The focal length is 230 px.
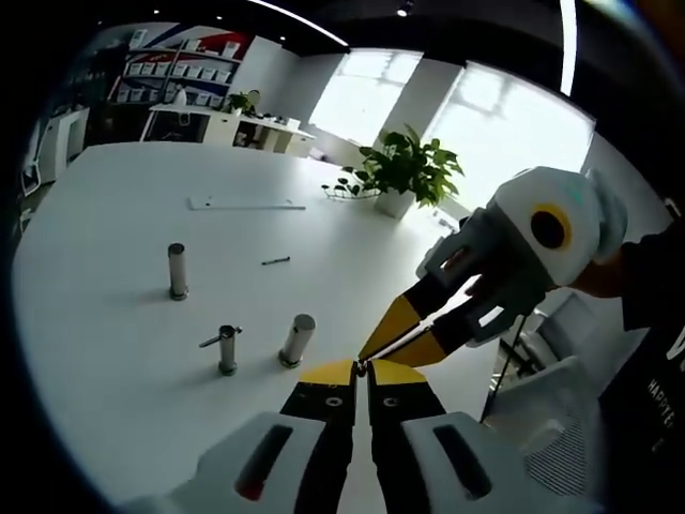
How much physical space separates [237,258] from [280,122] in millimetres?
3803

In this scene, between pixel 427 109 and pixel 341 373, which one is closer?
pixel 341 373

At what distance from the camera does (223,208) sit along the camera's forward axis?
1.272ft

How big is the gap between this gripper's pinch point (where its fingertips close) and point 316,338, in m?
0.156

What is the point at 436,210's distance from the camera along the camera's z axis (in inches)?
59.51

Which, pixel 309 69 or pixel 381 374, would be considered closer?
pixel 381 374

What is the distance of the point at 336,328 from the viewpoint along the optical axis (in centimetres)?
28.8

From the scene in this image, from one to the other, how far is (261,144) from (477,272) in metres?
3.857

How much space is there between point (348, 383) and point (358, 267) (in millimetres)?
356

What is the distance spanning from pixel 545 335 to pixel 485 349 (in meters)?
1.765

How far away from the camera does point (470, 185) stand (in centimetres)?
216.1

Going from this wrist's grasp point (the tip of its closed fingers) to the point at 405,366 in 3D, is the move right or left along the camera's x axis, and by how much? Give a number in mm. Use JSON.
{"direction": "right", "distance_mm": 20}

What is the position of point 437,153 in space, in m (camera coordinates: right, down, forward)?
(0.296, -0.397, 0.736)

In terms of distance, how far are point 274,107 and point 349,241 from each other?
5.513m

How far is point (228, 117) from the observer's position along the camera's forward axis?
77.19 inches

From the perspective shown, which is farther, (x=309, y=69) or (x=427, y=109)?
(x=309, y=69)

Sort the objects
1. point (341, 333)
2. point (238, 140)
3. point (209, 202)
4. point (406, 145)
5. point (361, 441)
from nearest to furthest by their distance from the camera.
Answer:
point (361, 441)
point (341, 333)
point (209, 202)
point (406, 145)
point (238, 140)

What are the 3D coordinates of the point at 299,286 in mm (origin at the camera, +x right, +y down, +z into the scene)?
(-84, 37, 321)

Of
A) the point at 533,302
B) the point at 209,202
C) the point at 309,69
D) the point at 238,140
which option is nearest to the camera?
the point at 533,302

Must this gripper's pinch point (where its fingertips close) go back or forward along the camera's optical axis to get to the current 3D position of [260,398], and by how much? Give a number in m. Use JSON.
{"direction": "forward", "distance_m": 0.051}

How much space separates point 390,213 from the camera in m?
0.863

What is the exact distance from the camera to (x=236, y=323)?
21.9cm

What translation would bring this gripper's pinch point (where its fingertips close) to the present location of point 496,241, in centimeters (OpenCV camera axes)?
(8.9, -7.2, 1.6)

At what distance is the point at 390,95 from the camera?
2.647m

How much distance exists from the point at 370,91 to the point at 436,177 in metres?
3.133

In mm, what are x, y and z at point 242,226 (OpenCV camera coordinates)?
(-208, -63, 372)

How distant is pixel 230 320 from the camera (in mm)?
218
